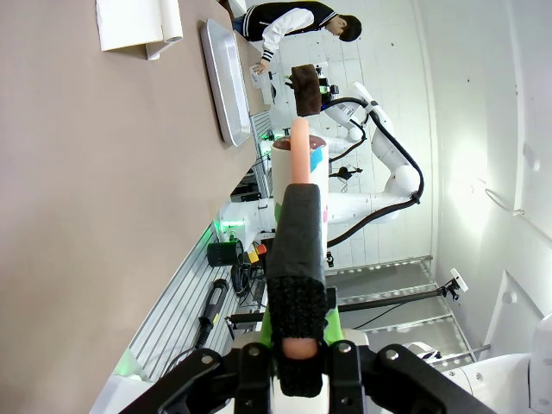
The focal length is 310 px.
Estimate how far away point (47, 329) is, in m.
0.203
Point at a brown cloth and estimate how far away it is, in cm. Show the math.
Pixel: (304, 77)
Edges: (294, 92), (319, 88)
Apparent size = sqrt((319 - 294)^2 + (92 - 88)^2) = 25 px
Physical size: about 7.8 cm
Distance = focal length * physical size / apparent size = 310 * 7.8 / 25 = 96.7 cm
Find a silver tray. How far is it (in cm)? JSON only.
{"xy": [225, 64], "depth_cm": 89.2}
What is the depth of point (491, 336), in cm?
240.2
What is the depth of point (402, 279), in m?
3.931
